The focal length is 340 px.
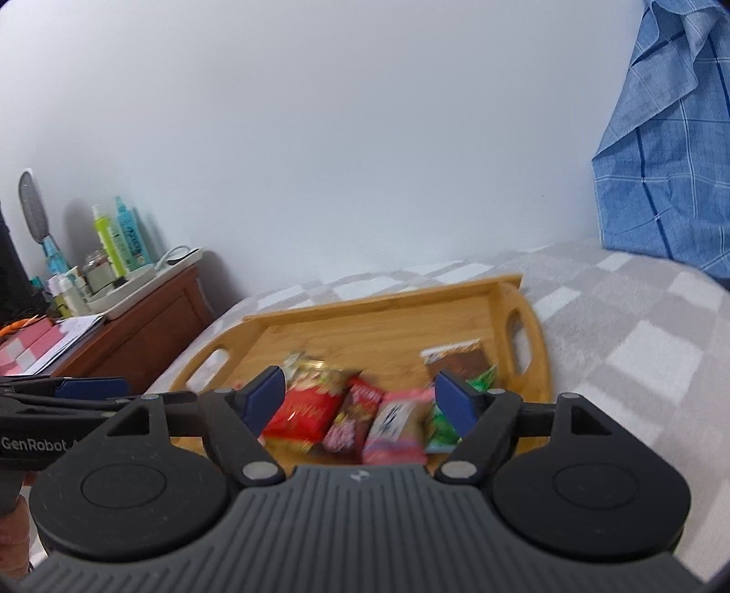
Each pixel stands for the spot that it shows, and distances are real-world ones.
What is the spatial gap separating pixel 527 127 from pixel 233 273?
26.38 inches

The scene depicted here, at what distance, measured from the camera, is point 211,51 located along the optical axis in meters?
0.513

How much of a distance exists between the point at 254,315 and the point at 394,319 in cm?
21.1

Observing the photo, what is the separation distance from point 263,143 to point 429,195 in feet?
1.072

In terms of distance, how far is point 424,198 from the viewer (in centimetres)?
57.3

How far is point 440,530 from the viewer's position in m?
0.042

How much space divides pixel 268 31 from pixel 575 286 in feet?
2.140

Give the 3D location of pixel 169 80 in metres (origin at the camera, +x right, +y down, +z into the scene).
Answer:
(-0.418, -0.458, 0.556)

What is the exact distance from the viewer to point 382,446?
7.97 inches

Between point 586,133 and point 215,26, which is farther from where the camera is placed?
point 215,26

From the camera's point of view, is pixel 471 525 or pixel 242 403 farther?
pixel 242 403

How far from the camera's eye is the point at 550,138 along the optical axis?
1.537ft

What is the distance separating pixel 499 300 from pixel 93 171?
3.426 ft

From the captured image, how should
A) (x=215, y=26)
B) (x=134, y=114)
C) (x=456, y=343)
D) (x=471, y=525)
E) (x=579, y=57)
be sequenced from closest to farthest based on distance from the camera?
(x=471, y=525) < (x=456, y=343) < (x=579, y=57) < (x=215, y=26) < (x=134, y=114)

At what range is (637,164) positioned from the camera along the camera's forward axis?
16.13 inches

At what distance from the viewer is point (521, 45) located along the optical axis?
406mm

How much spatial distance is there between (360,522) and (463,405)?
7.1 cm

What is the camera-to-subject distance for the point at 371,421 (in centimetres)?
22.8

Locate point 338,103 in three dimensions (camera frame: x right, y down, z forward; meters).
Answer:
(-0.039, -0.324, 0.529)

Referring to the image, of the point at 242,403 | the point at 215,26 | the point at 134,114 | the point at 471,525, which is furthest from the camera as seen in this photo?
the point at 134,114

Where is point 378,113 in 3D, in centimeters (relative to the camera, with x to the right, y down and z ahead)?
(2.9, -29.9, 52.3)

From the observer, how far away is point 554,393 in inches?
8.88

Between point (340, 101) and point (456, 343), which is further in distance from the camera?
point (340, 101)
